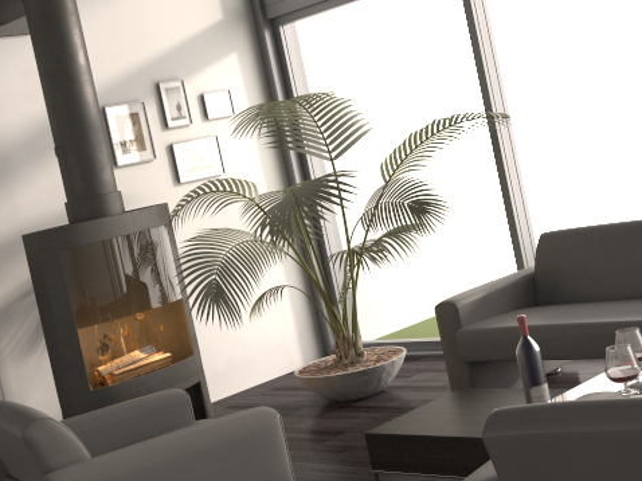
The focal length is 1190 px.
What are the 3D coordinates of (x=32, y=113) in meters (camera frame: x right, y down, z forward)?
(-1.57, -0.69, 6.44)

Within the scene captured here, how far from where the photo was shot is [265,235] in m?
7.52

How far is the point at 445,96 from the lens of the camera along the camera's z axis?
8.88 metres

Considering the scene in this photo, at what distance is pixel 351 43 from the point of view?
8229mm

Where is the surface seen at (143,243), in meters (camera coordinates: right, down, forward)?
(-0.90, 0.02, 5.99)

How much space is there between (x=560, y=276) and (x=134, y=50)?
284 cm

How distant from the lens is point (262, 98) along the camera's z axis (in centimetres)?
761

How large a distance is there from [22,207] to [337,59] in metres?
2.69

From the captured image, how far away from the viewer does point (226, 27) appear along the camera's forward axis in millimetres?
7451

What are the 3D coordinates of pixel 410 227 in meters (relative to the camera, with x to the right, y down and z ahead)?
(0.47, -0.07, 6.25)

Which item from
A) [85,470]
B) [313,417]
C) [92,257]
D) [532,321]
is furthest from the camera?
[313,417]

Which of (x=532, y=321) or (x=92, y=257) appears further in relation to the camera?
(x=92, y=257)

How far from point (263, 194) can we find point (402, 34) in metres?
2.22

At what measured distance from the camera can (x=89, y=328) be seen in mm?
6190

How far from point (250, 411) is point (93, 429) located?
0.81 metres

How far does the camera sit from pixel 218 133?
733 centimetres

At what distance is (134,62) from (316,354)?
2220 mm

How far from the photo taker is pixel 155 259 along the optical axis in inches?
238

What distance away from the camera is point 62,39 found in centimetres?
586

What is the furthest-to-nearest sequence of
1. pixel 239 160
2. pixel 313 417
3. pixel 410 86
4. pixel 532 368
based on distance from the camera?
pixel 410 86 > pixel 239 160 > pixel 313 417 > pixel 532 368

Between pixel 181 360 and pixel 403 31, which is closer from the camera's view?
pixel 181 360

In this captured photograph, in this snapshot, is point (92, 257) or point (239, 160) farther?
point (239, 160)

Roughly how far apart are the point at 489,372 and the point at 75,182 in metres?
2.23
